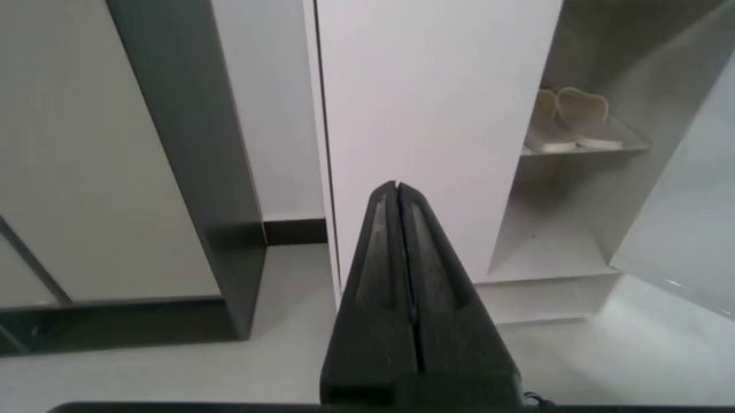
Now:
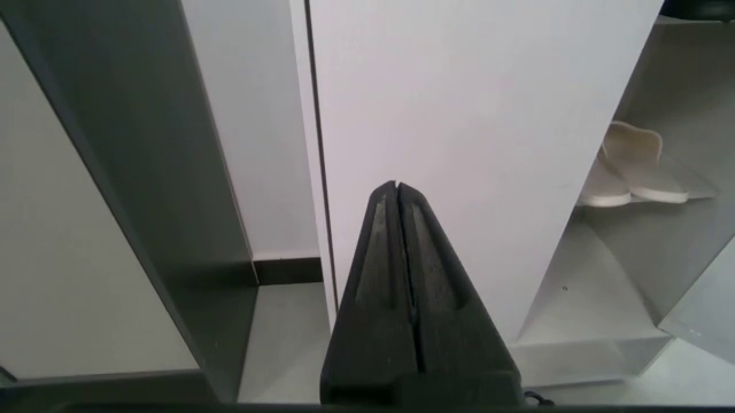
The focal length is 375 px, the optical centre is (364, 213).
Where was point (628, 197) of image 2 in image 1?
[573, 146]
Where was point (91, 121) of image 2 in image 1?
[149, 73]
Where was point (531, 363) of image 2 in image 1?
[504, 301]
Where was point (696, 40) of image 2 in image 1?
[634, 20]
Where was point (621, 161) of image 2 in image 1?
[574, 121]
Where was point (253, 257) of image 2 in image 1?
[262, 218]
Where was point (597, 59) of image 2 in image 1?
[527, 23]
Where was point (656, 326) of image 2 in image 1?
[607, 264]
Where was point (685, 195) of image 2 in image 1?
[619, 143]
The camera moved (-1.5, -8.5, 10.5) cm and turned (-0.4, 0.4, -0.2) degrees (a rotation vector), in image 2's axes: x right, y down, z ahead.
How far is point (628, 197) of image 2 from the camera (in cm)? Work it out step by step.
In image 1: (573, 146)
Lens distortion: small
Without the rotation = (573, 146) rotated by (0.4, -0.4, 0.2) degrees = (570, 144)
Disparity in x = 570 - 628 = -58 px
Pixels from centre = 570 - 364 = 206 px
Depth = (focal length * move right - pixels from centre * move ahead) / disparity = (375 * (-1.5) - 206 * 10.5) / (-58) = (-562.5 - 2163) / (-58) = -2725.5 / (-58) = 47.0 cm
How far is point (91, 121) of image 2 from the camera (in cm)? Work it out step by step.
In image 1: (149, 73)
Lens distortion: small
Without the rotation = (149, 73) rotated by (0.4, -0.4, 0.2) degrees = (145, 69)
Disparity in x = 145 - 91 = 54 px
Pixels from centre = 145 - 364 = -219 px
Depth = (focal length * move right - pixels from centre * move ahead) / disparity = (375 * (-1.5) - (-219) * 10.5) / 54 = (-562.5 - (-2299.5)) / 54 = 1737 / 54 = 32.2 cm
